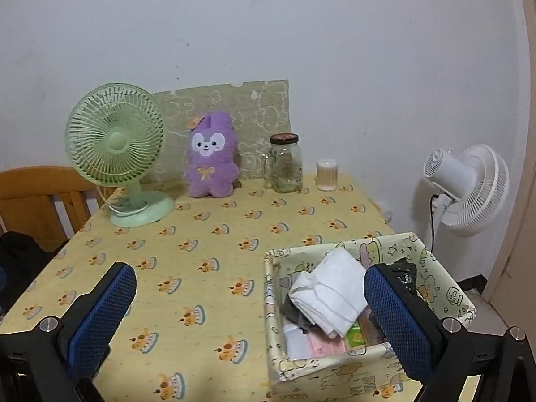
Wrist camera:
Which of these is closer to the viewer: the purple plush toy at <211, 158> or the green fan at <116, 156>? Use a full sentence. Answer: In the comparison between the purple plush toy at <211, 158> and the green fan at <116, 156>, the closer to the camera is the green fan.
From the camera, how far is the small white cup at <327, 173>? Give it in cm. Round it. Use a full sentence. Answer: In camera coordinates, the small white cup at <327, 173> has a depth of 67 cm.
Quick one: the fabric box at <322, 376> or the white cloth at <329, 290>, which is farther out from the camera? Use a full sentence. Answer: As for the white cloth at <329, 290> and the fabric box at <322, 376>, the farther away is the white cloth.
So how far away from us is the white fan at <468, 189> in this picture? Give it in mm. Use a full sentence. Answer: Seen from the camera, the white fan at <468, 189> lies at a depth of 601 mm.
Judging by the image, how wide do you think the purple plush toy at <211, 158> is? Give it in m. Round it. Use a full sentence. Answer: The purple plush toy at <211, 158> is approximately 0.12 m in width.
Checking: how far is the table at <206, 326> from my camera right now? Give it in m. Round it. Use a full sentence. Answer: The camera is separated from the table at <206, 326> by 0.33 m.
